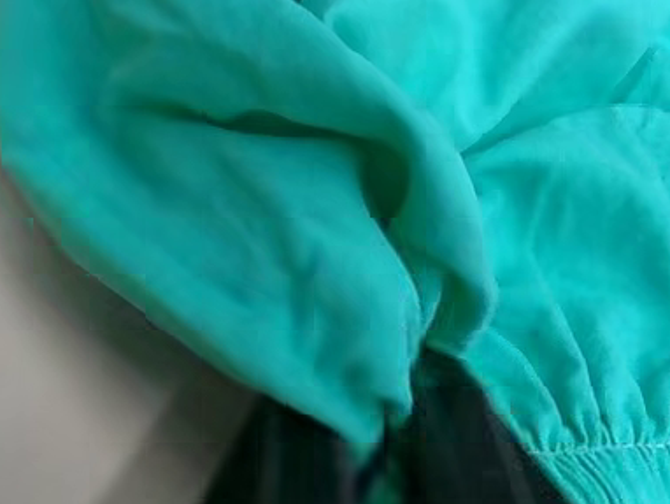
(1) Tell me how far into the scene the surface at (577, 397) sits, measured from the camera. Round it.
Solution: approx. 0.10 m
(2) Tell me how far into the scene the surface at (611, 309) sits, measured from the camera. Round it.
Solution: approx. 0.11 m
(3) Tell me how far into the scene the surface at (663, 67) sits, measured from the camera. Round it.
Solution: approx. 0.14 m
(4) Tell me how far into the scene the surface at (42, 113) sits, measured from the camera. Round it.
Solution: approx. 0.08 m
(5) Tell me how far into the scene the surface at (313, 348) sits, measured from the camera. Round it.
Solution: approx. 0.07 m
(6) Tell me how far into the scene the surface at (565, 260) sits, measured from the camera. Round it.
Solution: approx. 0.11 m
